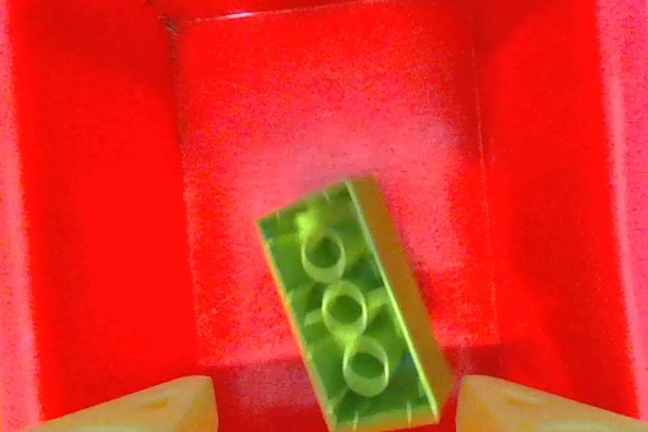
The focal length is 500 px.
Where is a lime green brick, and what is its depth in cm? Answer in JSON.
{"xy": [379, 373], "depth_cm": 13.5}
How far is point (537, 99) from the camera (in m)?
0.11
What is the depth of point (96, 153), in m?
0.11
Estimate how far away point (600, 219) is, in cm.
8.9
